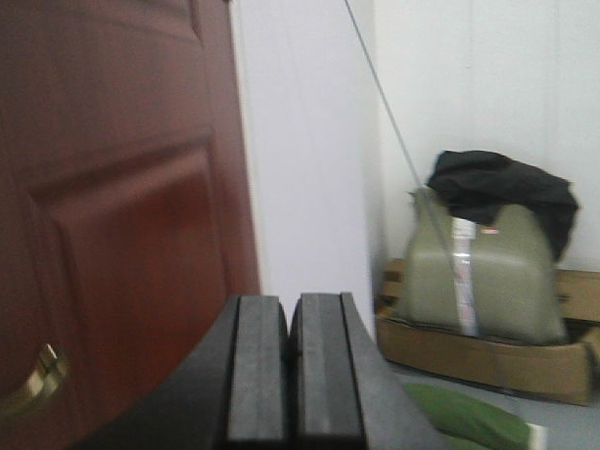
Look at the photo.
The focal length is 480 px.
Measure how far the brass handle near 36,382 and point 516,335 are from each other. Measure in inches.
72.7in.
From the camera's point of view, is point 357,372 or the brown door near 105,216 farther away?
The brown door near 105,216.
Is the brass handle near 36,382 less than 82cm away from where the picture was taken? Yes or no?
Yes.
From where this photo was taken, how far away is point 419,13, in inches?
92.9in.
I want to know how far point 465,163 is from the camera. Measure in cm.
226.4cm.
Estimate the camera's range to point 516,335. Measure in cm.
191.8cm.
